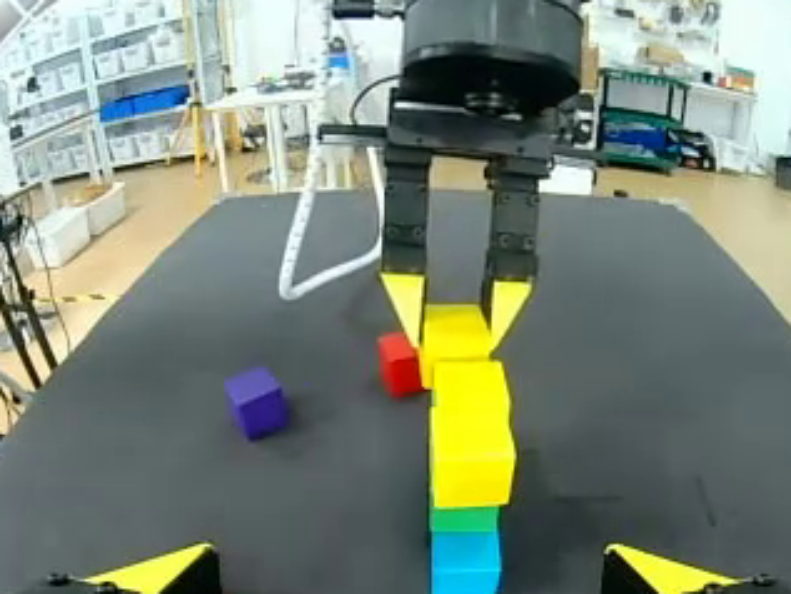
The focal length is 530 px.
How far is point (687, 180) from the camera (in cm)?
344.7
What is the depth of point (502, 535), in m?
0.266
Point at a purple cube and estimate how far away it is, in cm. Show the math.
Position in the image: (255, 398)
Edges: (244, 372), (271, 431)
Apparent span = √((271 − 244)² + (431 − 372)²) = 65 px
Actual span ≈ 4.1 cm
Distance = focal length × actual span / apparent span = 530 × 4.1 / 65 = 33.4 cm
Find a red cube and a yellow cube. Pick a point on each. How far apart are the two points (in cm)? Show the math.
Red cube: pixel (400, 360), depth ≈ 34.4 cm
Yellow cube: pixel (472, 443), depth ≈ 19.6 cm
Offset in the image plane ≈ 4.8 cm
Depth offset = 34.4 − 19.6 = 14.8 cm
Total distance = √(offset in the image plane² + depth offset²) = √(4.8² + 14.8²) = 15.6 cm
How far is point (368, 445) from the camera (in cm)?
32.0
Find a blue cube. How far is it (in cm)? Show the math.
Position in the image: (467, 560)
Edges: (432, 566), (500, 566)
Apparent span = 500 − 432 = 68 px
Actual span ≈ 3.0 cm
Distance = focal length × actual span / apparent span = 530 × 3.0 / 68 = 23.4 cm
